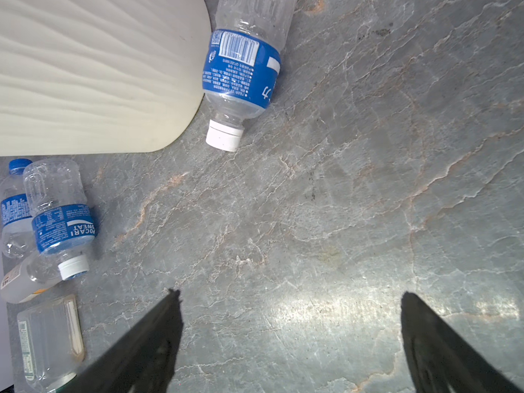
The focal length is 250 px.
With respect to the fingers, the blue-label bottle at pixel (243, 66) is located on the left.
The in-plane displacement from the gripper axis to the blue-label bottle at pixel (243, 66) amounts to 34 millimetres left and 61 millimetres up.
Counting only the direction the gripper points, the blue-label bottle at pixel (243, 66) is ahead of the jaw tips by 149 millimetres.
